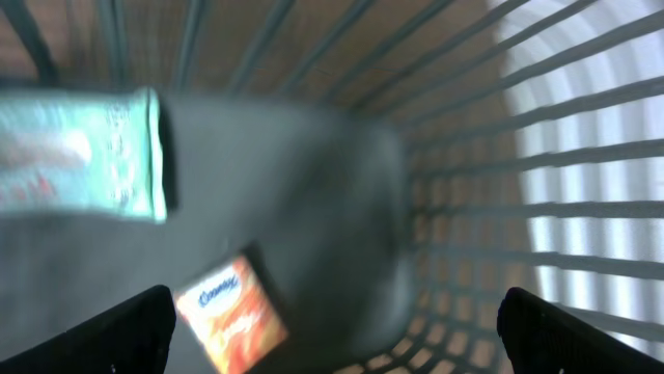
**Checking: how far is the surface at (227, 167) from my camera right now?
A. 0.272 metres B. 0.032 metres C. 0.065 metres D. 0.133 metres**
A

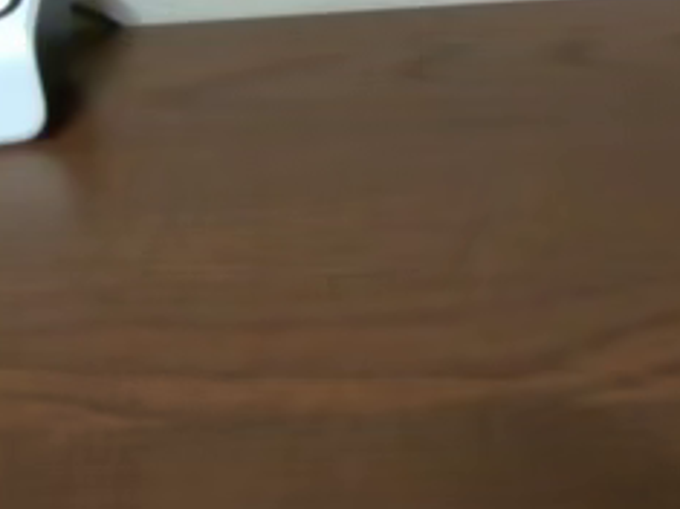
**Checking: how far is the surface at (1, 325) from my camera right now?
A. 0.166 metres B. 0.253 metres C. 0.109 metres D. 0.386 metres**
D

